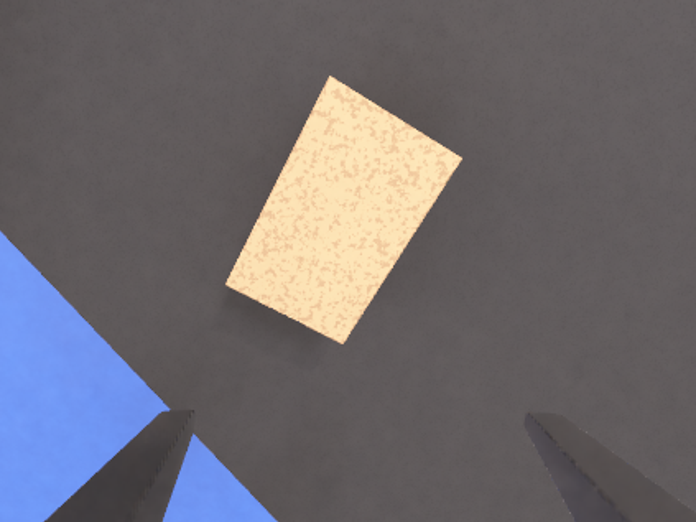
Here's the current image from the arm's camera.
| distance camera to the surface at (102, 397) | 107.9 cm |
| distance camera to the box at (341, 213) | 20.4 cm |
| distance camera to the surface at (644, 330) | 29.3 cm |
